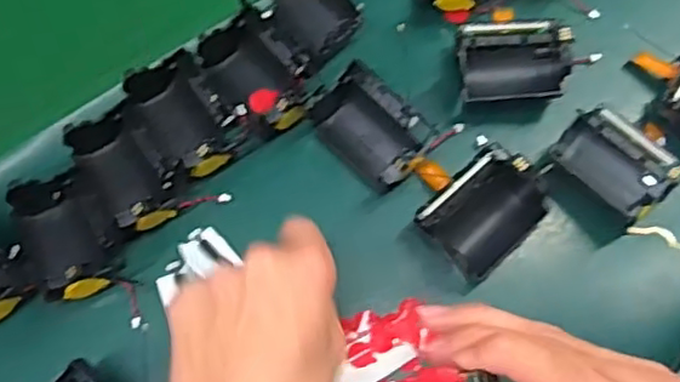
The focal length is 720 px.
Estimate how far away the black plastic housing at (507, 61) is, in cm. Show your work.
Endpoints: (457, 62), (573, 56)
Actual size ≈ 7.5 cm
Apparent size = √((573 - 457)² + (62 - 56)²) = 116 px
Distance = focal length · actual size / apparent size = 720 · 7.5 / 116 = 46.6 cm
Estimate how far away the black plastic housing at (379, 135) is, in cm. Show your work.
Endpoints: (321, 96), (407, 176)
Actual size ≈ 7.4 cm
Apparent size = √((407 - 321)² + (176 - 96)²) = 117 px
Distance = focal length · actual size / apparent size = 720 · 7.4 / 117 = 45.5 cm
